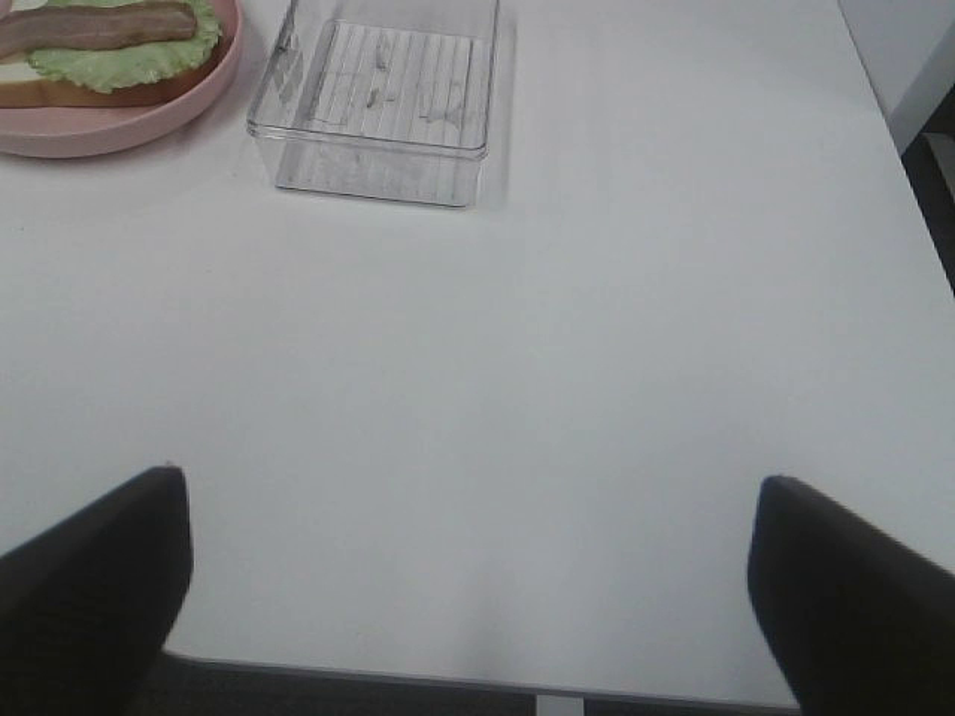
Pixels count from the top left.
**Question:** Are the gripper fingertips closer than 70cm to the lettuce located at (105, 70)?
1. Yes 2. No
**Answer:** 1. Yes

